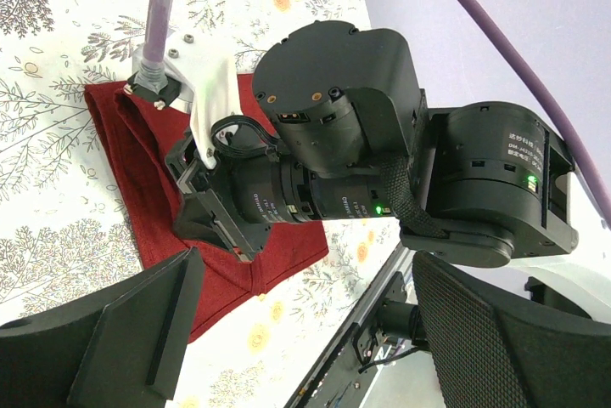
tool tip to the red cloth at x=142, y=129 along axis (centimeters)	17.5
the red cloth side-to-side offset from the jaws (centimeters)	left by 14.5
